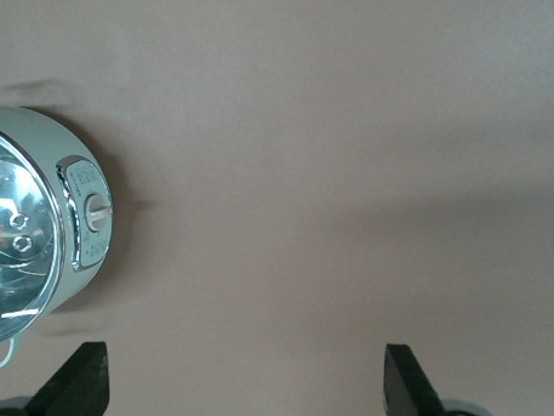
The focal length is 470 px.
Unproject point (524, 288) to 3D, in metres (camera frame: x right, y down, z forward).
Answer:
(0.302, 0.097, 0.574)

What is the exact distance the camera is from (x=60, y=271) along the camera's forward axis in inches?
18.22

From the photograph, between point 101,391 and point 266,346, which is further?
point 266,346

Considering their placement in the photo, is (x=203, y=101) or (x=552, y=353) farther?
(x=552, y=353)

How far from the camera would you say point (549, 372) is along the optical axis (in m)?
0.59

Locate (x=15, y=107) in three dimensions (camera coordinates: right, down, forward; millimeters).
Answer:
(-300, -116, 531)

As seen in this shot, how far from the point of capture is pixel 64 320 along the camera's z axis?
2.042ft

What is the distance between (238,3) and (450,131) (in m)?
0.29

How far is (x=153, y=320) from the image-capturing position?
0.61m

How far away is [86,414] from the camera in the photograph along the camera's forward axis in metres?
0.14

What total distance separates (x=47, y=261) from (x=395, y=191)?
1.316 ft

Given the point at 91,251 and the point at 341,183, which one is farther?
the point at 341,183

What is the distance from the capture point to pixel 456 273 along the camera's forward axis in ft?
1.89

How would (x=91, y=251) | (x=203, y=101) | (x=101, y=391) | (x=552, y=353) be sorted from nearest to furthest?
(x=101, y=391) → (x=91, y=251) → (x=203, y=101) → (x=552, y=353)

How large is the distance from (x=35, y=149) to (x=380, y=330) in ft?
1.46

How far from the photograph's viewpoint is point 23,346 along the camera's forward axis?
63.4 centimetres

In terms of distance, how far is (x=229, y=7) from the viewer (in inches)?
20.86

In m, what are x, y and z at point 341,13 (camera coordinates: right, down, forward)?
(0.073, -0.220, 0.524)

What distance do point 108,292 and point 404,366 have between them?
54.4 cm

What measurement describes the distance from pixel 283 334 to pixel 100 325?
24.1 centimetres

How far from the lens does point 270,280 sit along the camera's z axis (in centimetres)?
59.2

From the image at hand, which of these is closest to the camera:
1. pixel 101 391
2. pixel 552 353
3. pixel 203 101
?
pixel 101 391

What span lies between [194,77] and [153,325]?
1.053ft
